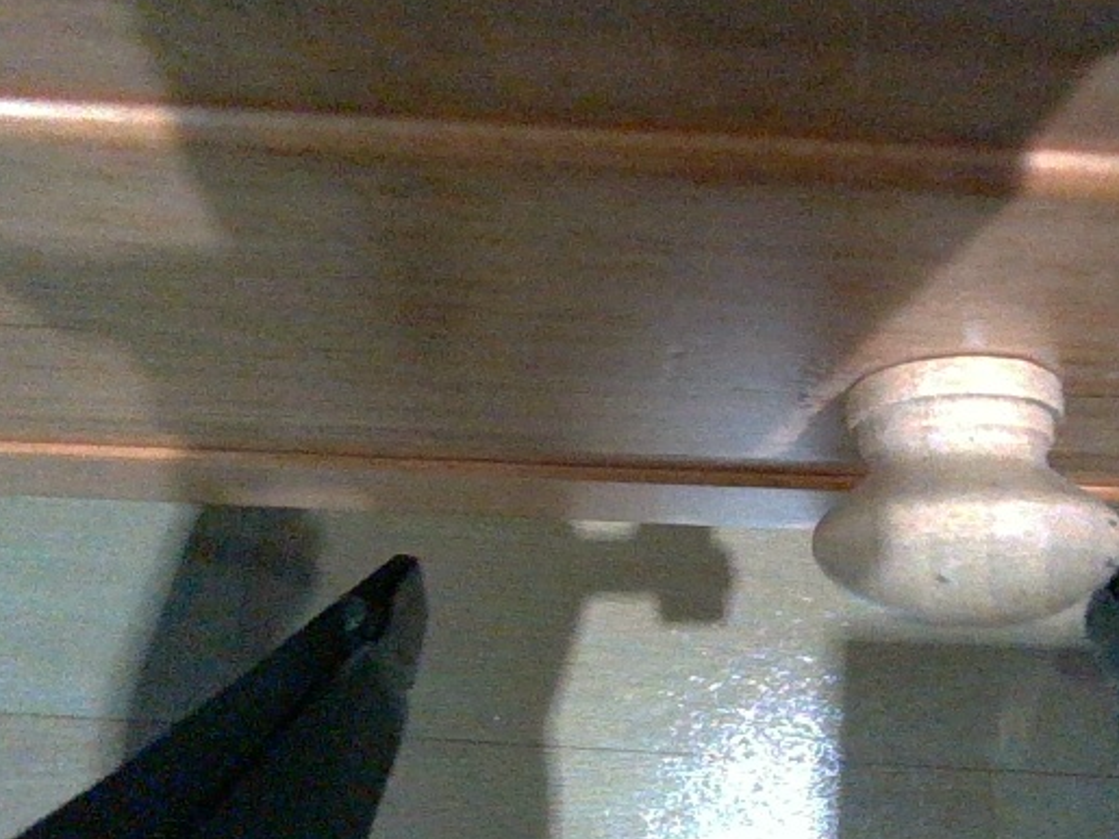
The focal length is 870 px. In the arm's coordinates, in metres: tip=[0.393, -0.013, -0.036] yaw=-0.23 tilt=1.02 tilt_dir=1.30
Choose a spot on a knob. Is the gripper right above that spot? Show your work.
Knob: at (970, 494)
Where the gripper would land: (623, 810)
Gap right in the picture ~ 0.017 m
Gap up in the picture ~ 0.002 m
Picture right, in the arm's axes = (cos(yaw), sin(yaw)) = (cos(-0.23), sin(-0.23)) = (0.974, -0.228)
Picture up, in the arm's axes = (-sin(yaw), cos(yaw)) = (0.228, 0.974)
Move = gap right * picture right + gap up * picture up = 0.017 * (0.974, -0.228) + 0.002 * (0.228, 0.974) = (0.017, -0.002) m
Goal = tip + move = (0.393, -0.013) + (0.017, -0.002) = (0.410, -0.015) m
Length of the move = sqrt(0.017**2 + (-0.002)**2) = 0.017 m
Lined up (within 0.02 m)? 0.017 < 0.02, so yes
